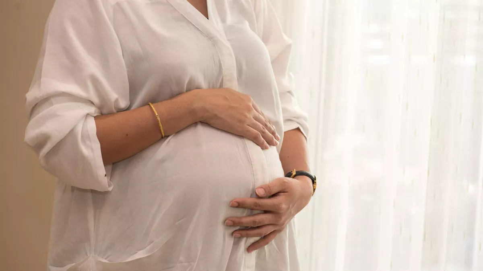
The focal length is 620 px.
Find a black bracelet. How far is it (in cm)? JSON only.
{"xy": [303, 174], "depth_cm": 103.1}
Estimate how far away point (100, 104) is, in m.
0.877
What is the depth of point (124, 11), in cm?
90.4
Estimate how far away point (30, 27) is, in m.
1.361
